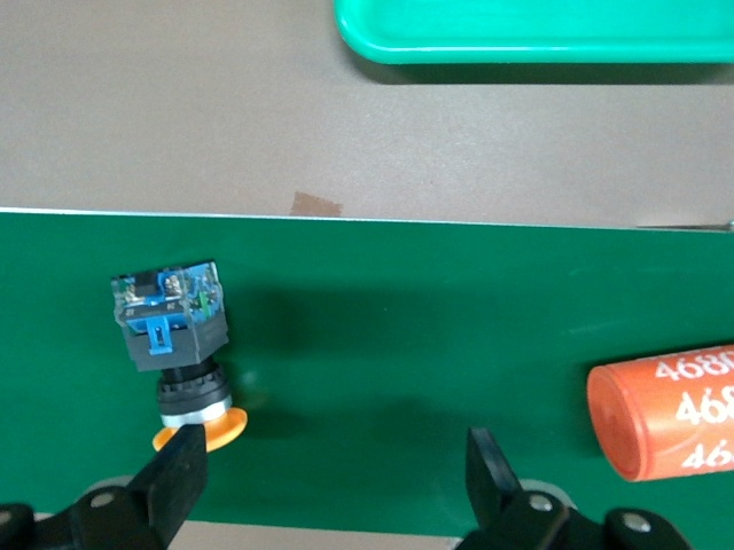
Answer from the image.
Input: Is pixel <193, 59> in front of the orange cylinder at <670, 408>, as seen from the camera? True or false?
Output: False
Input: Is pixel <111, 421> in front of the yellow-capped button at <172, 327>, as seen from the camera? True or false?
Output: False
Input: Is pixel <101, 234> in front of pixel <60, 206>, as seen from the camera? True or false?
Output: True
